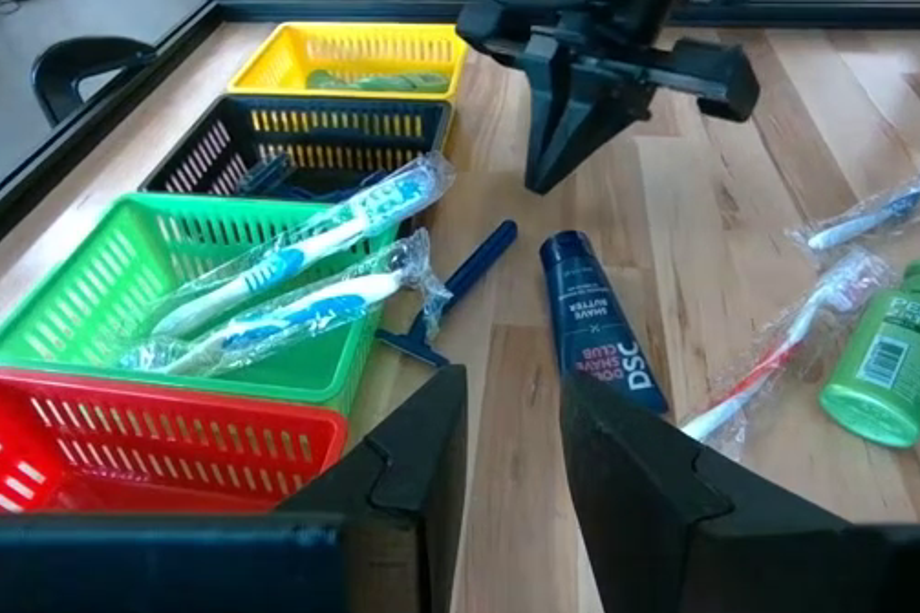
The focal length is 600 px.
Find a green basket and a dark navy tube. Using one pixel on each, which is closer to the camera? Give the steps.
Green basket: pixel (161, 238), depth ≈ 31.6 cm
Dark navy tube: pixel (597, 348), depth ≈ 27.8 cm
Compare the depths: 27.8 < 31.6
Closer to the camera: dark navy tube
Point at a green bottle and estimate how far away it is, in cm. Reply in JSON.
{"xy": [878, 396], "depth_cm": 24.0}
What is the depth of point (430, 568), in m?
0.063
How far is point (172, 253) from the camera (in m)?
0.322
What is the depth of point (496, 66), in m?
0.519
